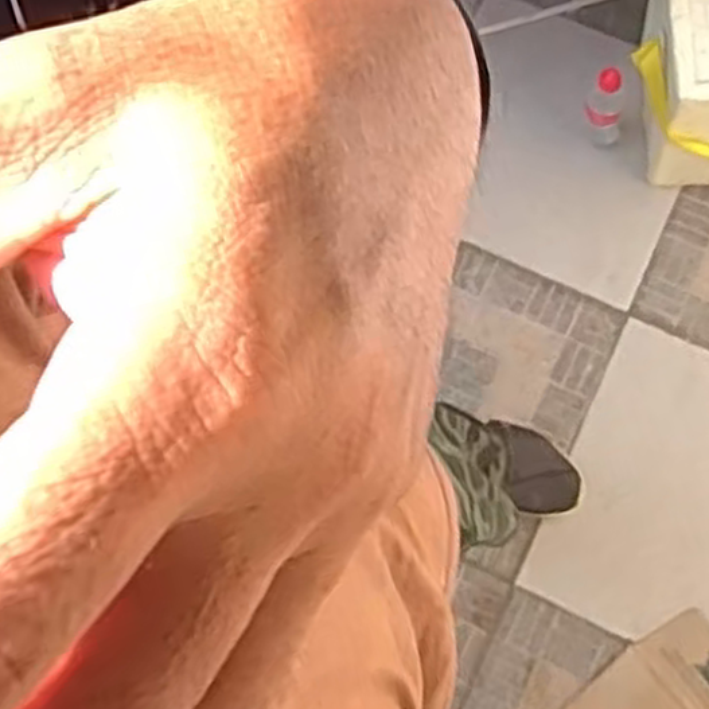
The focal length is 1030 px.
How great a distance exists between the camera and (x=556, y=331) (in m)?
1.55

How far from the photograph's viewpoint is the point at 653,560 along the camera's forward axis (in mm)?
1460

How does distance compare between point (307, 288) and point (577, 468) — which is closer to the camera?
point (307, 288)

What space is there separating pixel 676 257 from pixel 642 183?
130mm

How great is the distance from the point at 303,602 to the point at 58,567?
0.169 ft

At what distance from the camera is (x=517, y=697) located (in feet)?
4.76

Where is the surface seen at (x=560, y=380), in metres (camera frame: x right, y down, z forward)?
(0.307, 0.035, 1.533)

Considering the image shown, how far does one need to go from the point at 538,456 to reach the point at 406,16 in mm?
1326

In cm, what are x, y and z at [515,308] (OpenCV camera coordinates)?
(24.7, -7.2, 156.6)

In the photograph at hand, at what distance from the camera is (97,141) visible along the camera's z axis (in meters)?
0.14

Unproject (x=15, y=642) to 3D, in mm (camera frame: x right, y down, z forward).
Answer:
(-36, 30, 120)

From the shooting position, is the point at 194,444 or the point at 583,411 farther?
the point at 583,411

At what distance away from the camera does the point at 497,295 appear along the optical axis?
157.2cm

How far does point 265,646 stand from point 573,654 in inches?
54.03

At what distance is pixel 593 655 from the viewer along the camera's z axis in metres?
1.44

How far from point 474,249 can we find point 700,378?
389mm

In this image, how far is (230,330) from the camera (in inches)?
4.91

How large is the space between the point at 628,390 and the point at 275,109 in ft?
4.73

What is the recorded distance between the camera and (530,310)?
1.56m

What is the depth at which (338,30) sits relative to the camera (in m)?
0.15
